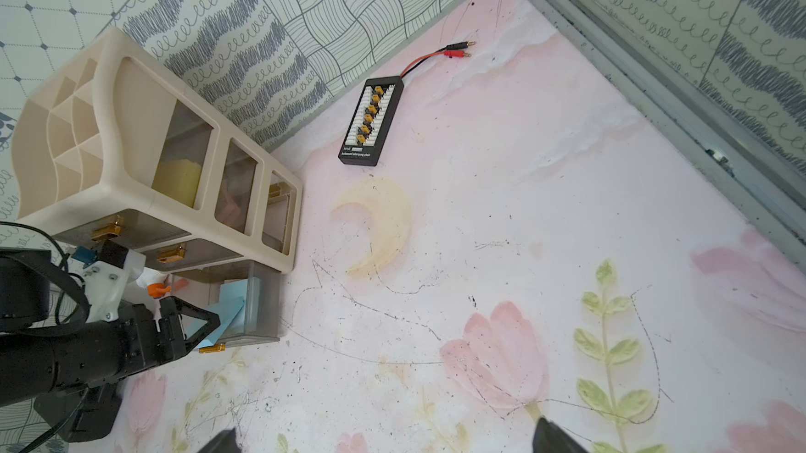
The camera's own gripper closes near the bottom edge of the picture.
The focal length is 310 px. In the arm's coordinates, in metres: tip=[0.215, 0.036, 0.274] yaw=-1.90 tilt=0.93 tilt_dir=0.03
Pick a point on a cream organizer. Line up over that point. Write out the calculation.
Cream organizer: at (136, 167)
Where the gripper would land: (495, 416)
Gap right in the image: about -0.282 m
Gap up in the image: about 0.211 m
Image right, in the arm's axes = (cos(yaw), sin(yaw)) = (cos(-1.90), sin(-1.90)) = (-0.323, -0.946)
Image up, in the arm's axes = (-sin(yaw), cos(yaw)) = (0.946, -0.323)
Move = gap right * image right + gap up * image up = -0.282 * (-0.323, -0.946) + 0.211 * (0.946, -0.323) = (0.291, 0.199) m
New position = tip + move = (0.215, 0.036) + (0.291, 0.199) = (0.506, 0.235) m
Length of the move = sqrt(0.291^2 + 0.199^2) = 0.353 m
Already lined up (within 0.02 m)? 0.353 >= 0.02, so no
